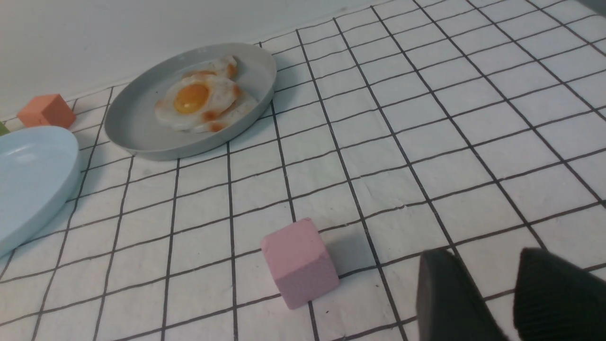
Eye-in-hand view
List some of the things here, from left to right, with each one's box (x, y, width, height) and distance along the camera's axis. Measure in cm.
- light blue plate: [0, 126, 80, 131], 44.1 cm
- orange block: [18, 94, 58, 34], 47.2 cm
- gray plate: [104, 43, 172, 117], 45.5 cm
- fried egg: [154, 74, 87, 57], 42.8 cm
- fried egg: [182, 55, 55, 24], 48.1 cm
- fried egg: [190, 91, 67, 42], 42.5 cm
- pink block: [261, 218, 78, 91], 24.5 cm

